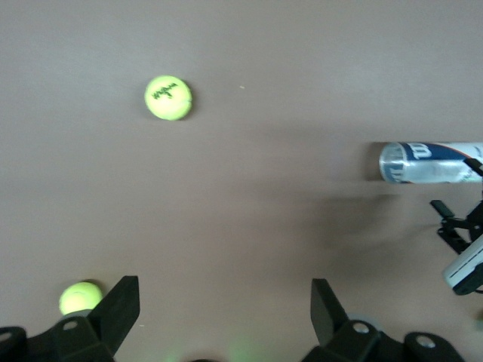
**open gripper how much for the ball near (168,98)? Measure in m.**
0.071

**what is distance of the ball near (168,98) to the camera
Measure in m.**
0.441

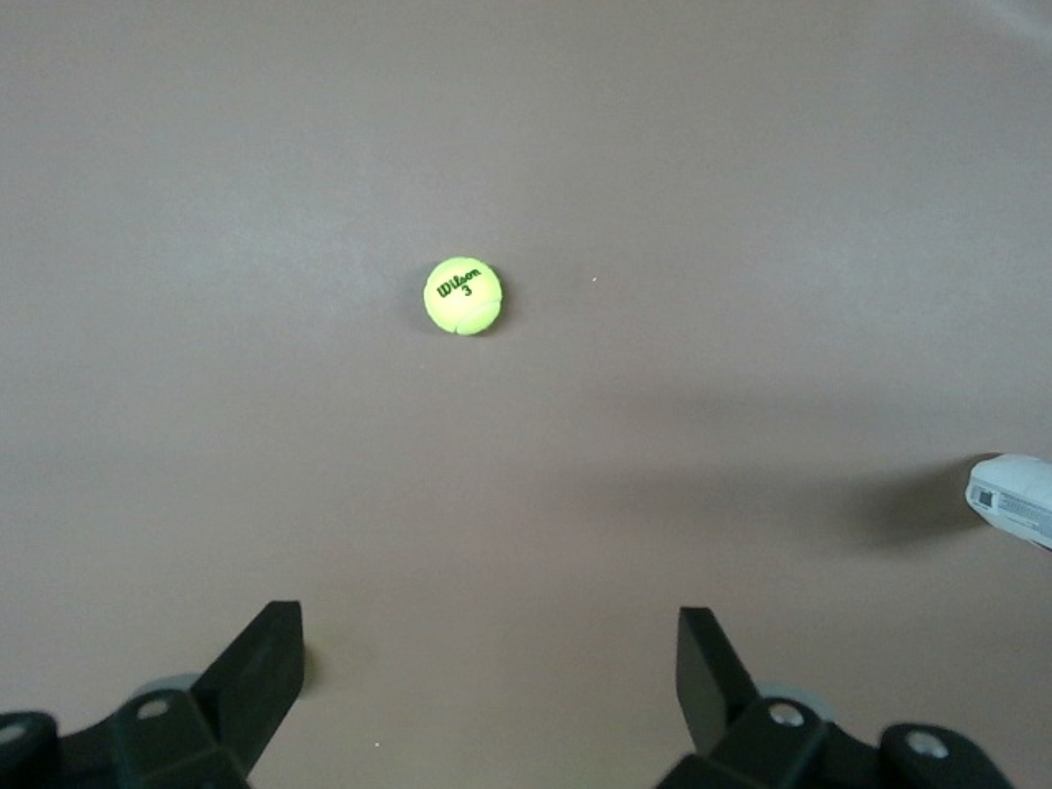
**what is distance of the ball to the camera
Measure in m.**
0.546

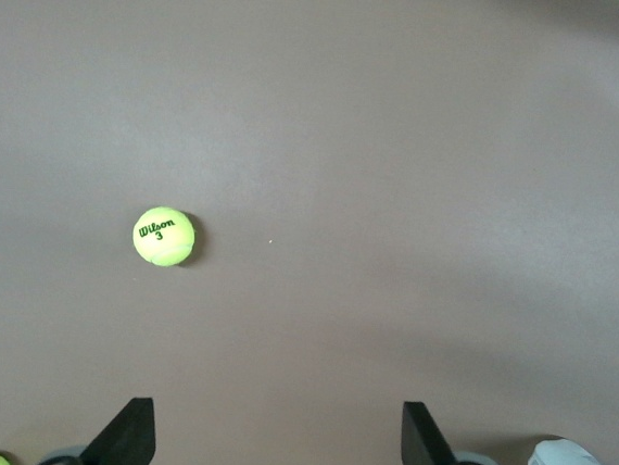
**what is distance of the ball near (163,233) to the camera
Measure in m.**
0.469

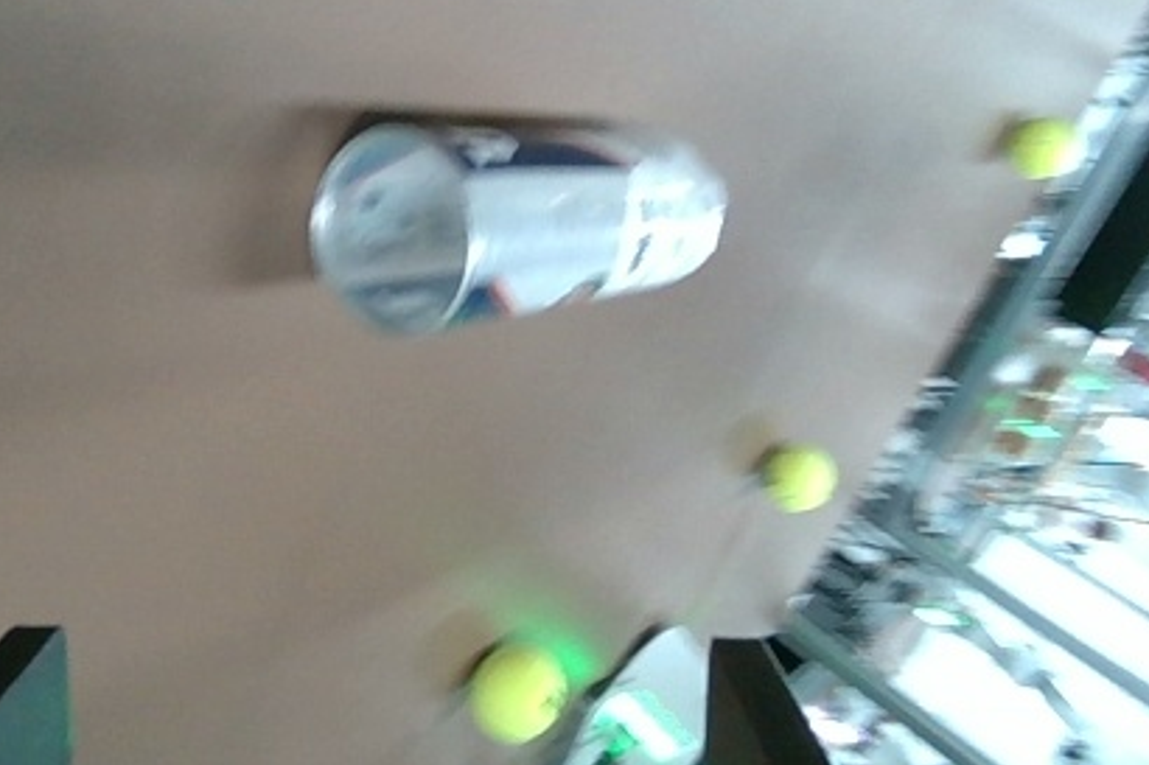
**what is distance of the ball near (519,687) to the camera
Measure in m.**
0.779

